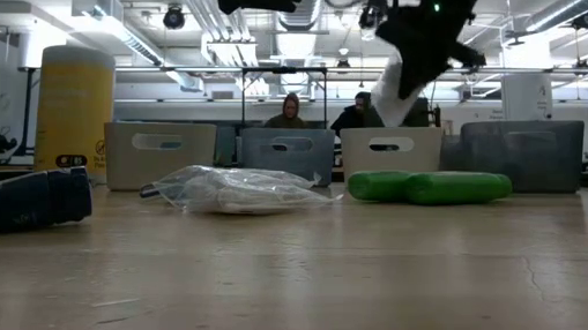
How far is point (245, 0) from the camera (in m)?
0.540
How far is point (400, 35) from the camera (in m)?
0.472
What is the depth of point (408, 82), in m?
0.551
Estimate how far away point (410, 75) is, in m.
0.545
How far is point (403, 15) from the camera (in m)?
0.546
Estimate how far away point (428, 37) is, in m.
0.515
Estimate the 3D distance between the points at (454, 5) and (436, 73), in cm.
9.8
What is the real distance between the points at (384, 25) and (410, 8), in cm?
8.0
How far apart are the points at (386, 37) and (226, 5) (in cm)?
24.4
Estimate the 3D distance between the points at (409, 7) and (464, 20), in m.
0.077
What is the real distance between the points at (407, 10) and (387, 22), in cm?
6.8
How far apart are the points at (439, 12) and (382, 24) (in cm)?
8.0
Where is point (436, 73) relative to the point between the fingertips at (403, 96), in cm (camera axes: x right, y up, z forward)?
3.7, 3.1, -3.1
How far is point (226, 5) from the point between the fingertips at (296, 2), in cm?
11.0
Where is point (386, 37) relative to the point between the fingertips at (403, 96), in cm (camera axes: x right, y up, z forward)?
-4.9, 7.0, -8.6
